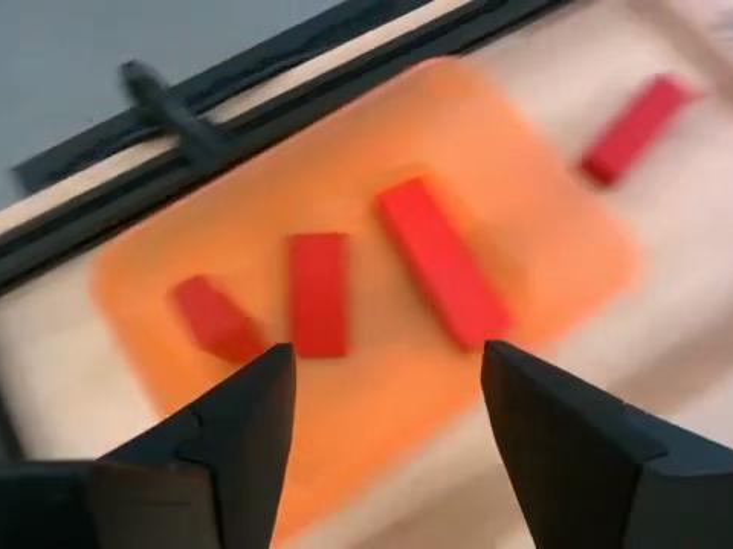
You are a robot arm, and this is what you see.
Between the spot at pixel 425,404 and the spot at pixel 570,429, the object deeper in the scene is the spot at pixel 425,404.
distance from the spot at pixel 425,404 to the spot at pixel 570,429 is roughly 17.0 cm
The offset in depth of the spot at pixel 451,449 relative to the spot at pixel 249,446 is 16.1 cm.
Measured from the camera, the spot at pixel 494,499 is 22.6 cm away.
